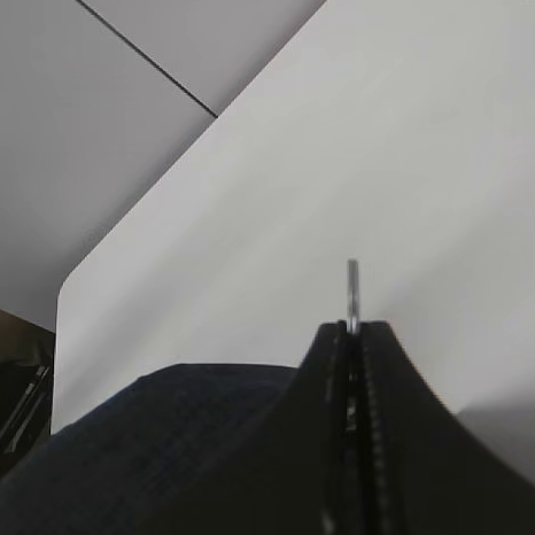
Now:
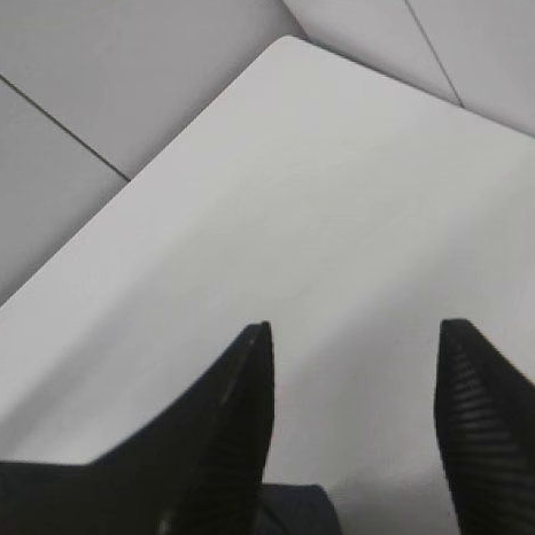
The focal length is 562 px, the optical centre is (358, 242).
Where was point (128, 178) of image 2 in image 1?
[215, 114]
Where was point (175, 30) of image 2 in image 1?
out of view
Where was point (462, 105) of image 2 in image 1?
out of view
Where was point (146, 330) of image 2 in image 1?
[253, 263]
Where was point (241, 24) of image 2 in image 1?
out of view
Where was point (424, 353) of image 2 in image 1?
out of view
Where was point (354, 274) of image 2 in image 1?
[481, 205]
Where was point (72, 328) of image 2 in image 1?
[177, 262]
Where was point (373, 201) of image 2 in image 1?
[498, 125]
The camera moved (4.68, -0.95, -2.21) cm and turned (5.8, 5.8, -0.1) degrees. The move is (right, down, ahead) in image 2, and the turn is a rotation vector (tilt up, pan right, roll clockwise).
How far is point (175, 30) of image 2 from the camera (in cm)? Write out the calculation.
Match in image 1: out of view, so can't triangulate
Estimated depth ≈ 68.7 cm
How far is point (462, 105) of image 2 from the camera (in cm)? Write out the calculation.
Match in image 1: out of view, so can't triangulate
Estimated depth ≈ 44.9 cm
